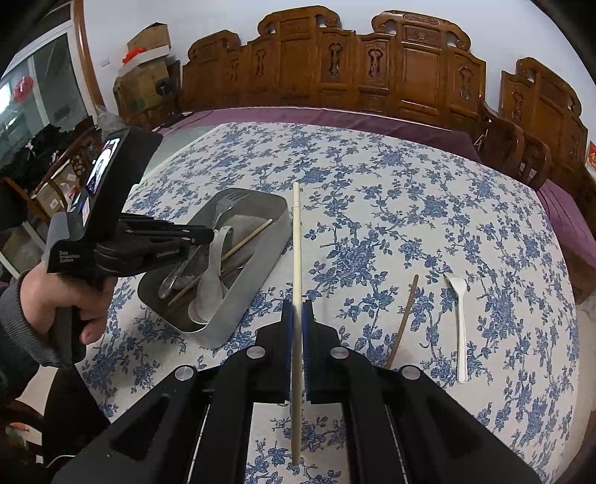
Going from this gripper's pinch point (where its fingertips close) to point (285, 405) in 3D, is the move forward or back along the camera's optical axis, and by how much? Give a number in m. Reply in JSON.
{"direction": "forward", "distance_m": 0.057}

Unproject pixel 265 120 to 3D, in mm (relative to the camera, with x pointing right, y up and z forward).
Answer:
(-157, 655, 1012)

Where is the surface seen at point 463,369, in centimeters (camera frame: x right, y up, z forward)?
(18.1, -12.9, 17.6)

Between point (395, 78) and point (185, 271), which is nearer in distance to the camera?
point (185, 271)

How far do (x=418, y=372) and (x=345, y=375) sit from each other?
26 mm

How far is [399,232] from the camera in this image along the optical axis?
0.313 m

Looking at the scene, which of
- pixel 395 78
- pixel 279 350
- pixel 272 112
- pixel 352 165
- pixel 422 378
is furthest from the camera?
pixel 272 112

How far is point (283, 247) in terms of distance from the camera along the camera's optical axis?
0.308m

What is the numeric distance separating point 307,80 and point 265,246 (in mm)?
1253

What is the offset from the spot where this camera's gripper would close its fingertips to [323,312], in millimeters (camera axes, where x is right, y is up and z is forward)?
(29, -33, 121)

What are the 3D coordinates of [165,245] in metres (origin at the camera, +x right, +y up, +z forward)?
(-0.096, 0.004, 0.148)

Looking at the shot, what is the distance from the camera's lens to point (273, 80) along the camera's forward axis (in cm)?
112.4

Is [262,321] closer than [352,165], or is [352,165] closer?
[262,321]

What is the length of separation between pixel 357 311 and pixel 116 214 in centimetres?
24.6

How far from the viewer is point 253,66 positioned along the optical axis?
110.9 centimetres

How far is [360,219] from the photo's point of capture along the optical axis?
33.7cm

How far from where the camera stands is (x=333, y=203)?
367mm

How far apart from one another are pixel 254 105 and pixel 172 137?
750mm

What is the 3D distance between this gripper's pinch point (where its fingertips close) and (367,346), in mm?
131

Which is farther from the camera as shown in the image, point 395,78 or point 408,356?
point 395,78

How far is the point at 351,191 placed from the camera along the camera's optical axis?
1.262 ft

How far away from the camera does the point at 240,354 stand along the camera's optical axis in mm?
78

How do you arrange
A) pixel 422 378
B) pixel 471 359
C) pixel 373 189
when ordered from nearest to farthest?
pixel 422 378
pixel 471 359
pixel 373 189

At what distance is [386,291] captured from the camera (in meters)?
0.257

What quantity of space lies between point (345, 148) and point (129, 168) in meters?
0.480

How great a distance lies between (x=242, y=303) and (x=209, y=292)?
45 mm

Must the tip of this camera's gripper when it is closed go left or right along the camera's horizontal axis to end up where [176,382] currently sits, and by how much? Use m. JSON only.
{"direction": "left", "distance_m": 0.041}
